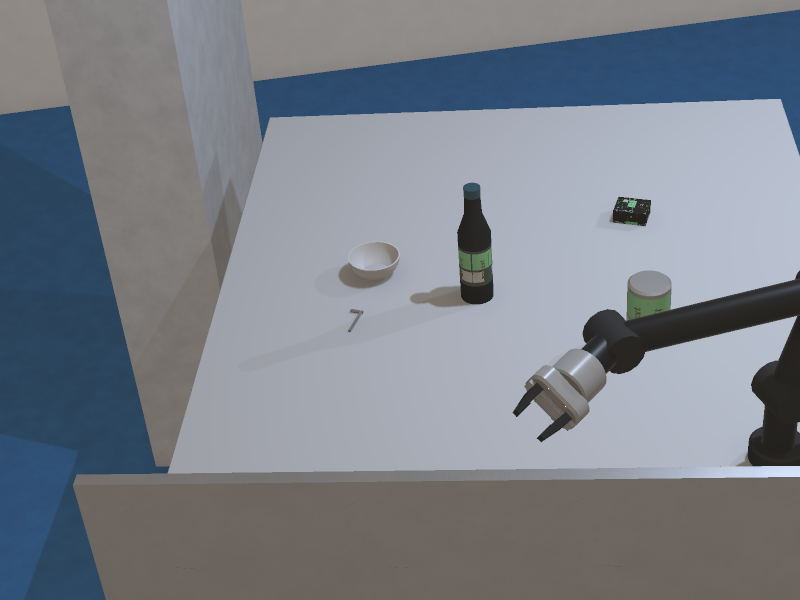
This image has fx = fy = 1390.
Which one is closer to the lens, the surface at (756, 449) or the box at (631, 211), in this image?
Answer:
The surface at (756, 449).
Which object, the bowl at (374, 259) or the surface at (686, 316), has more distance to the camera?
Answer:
The bowl at (374, 259).
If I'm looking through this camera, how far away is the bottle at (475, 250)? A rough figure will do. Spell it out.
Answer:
Two hundred forty-six centimetres.
